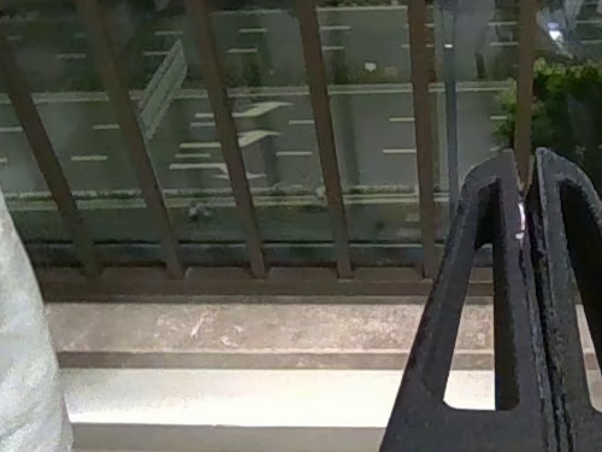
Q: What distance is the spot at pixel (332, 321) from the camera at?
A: Its depth is about 1.151m.
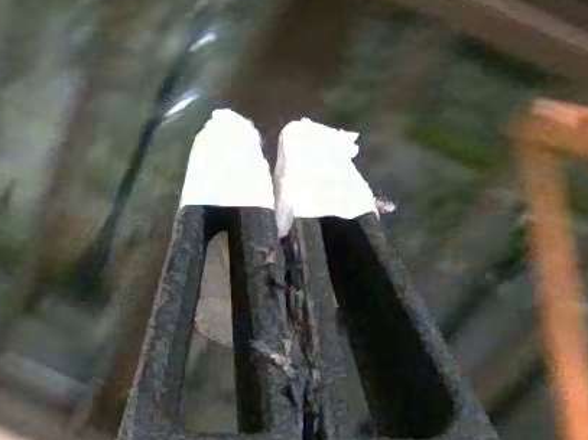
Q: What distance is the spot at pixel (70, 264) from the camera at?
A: Its depth is about 1.057m.
